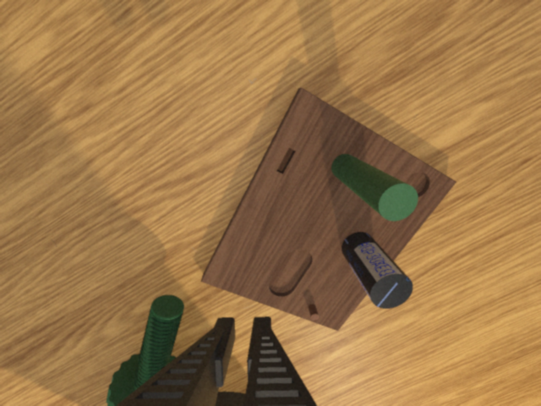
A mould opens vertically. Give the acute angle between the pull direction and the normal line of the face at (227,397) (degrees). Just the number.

88

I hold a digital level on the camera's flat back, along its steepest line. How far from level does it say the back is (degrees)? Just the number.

22

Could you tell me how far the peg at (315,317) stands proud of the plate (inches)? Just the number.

0.4

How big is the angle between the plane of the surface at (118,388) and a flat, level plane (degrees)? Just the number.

90

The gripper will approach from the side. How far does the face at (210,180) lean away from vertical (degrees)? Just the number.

90

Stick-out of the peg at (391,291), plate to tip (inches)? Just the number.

1.7

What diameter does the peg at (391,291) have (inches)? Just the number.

0.9

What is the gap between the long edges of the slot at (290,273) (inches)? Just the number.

0.7

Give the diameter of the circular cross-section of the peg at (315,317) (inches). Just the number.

0.2

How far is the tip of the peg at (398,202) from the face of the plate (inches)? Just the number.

2.3

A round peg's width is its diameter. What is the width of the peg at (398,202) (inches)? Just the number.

0.6

